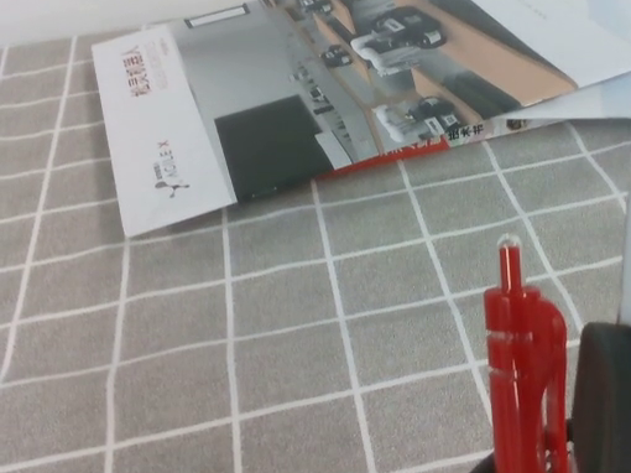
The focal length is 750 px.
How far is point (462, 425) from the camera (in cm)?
28.3
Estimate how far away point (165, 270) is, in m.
0.36
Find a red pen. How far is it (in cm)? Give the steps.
Position in the image: (526, 386)
Edges: (488, 377), (566, 372)
Span in the image = sqrt((566 - 488)^2 + (377 - 372)^2) = 78 px
True span ≈ 1.5 cm
Distance = focal length * true span / span in the image = 750 * 1.5 / 78 = 14.4 cm
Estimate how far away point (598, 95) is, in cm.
39.9
